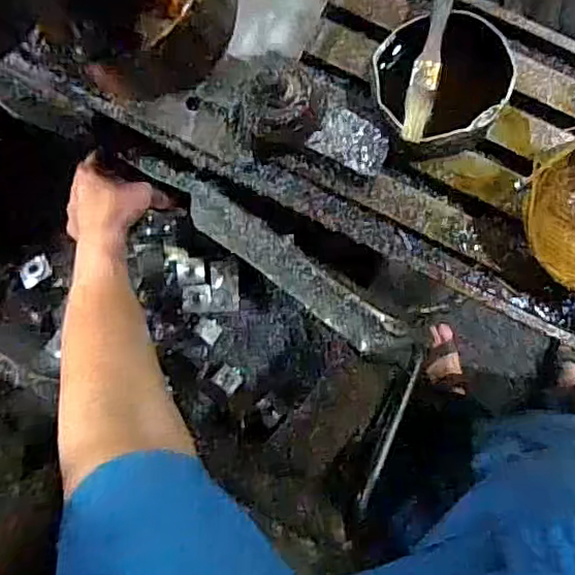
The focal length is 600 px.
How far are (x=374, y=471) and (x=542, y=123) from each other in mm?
328

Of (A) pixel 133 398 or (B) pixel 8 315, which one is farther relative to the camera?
(B) pixel 8 315

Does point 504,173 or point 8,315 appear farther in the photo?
point 8,315

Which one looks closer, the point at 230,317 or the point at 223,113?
the point at 223,113

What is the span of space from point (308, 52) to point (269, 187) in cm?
12.1

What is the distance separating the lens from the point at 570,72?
1.550 ft

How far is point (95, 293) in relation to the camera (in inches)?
18.95

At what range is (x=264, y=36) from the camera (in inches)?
19.21

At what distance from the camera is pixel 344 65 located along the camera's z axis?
496 millimetres

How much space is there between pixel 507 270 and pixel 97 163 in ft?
1.305

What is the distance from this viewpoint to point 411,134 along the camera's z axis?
0.429m

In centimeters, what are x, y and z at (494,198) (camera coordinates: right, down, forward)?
(17.2, -7.5, 46.9)

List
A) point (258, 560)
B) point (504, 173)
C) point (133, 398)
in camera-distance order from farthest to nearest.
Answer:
point (504, 173) > point (133, 398) > point (258, 560)

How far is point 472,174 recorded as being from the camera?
475mm

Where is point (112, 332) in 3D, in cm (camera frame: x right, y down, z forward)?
(-11.9, 2.7, 44.9)

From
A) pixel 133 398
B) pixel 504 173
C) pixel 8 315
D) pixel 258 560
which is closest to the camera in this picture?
pixel 258 560

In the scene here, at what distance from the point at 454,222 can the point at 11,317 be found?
439 millimetres

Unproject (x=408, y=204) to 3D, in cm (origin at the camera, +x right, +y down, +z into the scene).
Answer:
(10.3, -7.2, 49.1)

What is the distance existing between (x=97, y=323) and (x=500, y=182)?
327 millimetres

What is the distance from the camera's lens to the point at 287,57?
1.584ft

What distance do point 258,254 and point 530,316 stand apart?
235 mm

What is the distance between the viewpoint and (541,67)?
1.548 feet

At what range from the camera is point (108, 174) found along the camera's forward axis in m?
0.586
